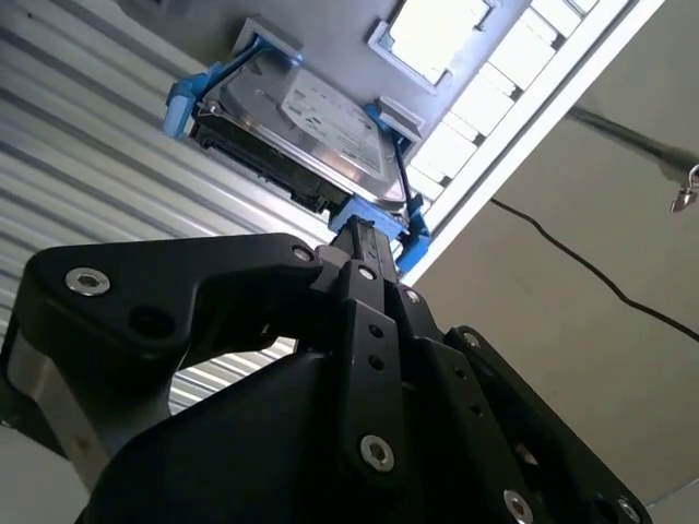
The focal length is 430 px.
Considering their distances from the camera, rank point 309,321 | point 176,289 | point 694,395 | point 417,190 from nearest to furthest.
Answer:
point 176,289, point 309,321, point 417,190, point 694,395

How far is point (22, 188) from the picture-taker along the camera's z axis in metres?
0.342

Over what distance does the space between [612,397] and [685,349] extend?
331 mm

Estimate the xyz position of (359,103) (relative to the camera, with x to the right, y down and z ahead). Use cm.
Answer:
(0.9, -10.9, 29.9)

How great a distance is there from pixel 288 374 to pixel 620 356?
1.897 meters

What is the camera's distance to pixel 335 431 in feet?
0.220

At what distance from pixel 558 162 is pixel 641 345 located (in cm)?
88.5

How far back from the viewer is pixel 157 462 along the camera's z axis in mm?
57

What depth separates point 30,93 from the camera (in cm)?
30.5

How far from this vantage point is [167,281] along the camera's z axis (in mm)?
81

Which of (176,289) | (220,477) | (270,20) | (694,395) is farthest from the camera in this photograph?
(694,395)

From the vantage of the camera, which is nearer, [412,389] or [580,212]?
[412,389]

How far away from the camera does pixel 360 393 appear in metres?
0.075

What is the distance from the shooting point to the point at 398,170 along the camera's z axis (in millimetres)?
233

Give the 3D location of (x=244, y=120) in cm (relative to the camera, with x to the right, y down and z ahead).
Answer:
(-4.0, -5.4, 16.8)

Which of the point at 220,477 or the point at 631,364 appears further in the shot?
the point at 631,364

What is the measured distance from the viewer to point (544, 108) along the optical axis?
0.311 meters

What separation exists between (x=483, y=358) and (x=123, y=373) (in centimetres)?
8.1

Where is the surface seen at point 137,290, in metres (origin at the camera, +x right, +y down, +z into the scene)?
(-0.037, 0.005, 0.075)

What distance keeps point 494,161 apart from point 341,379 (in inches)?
11.83

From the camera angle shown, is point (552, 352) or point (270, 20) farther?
point (552, 352)

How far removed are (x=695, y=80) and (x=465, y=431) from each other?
1.394m

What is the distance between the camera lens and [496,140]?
0.325 meters
